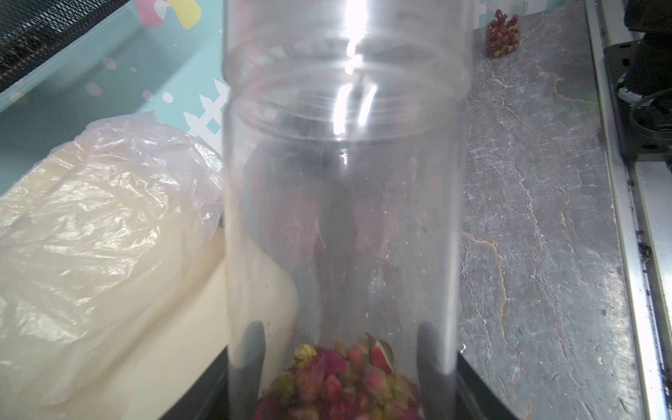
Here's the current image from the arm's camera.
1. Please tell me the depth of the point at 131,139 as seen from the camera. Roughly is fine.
0.16 metres
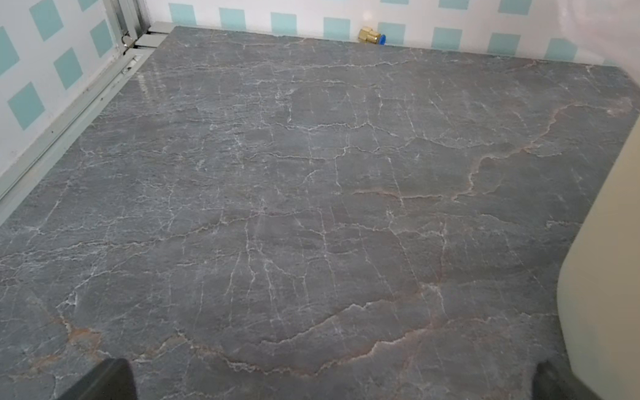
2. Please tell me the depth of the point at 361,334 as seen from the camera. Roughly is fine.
0.22 metres
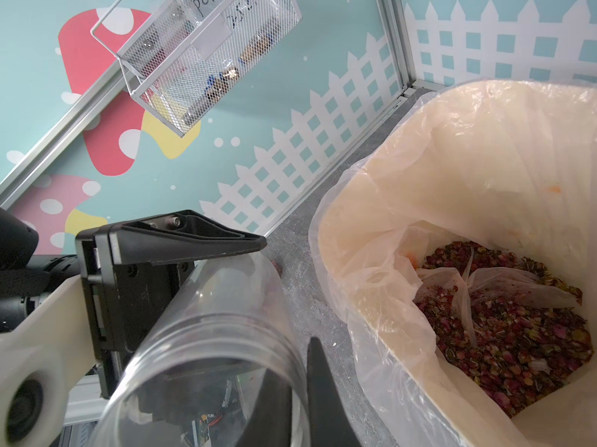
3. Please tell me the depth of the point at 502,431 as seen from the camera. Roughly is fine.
0.13 metres
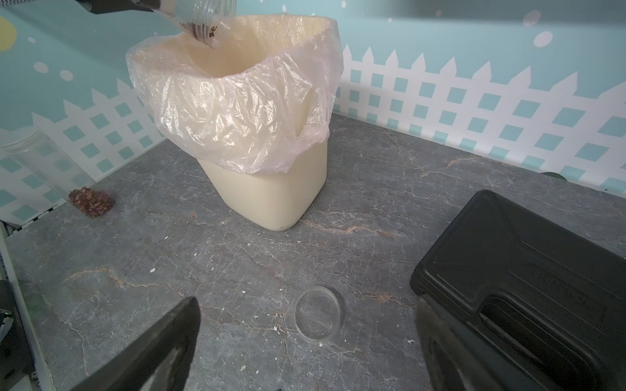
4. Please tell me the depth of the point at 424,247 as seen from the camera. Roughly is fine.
0.36 metres
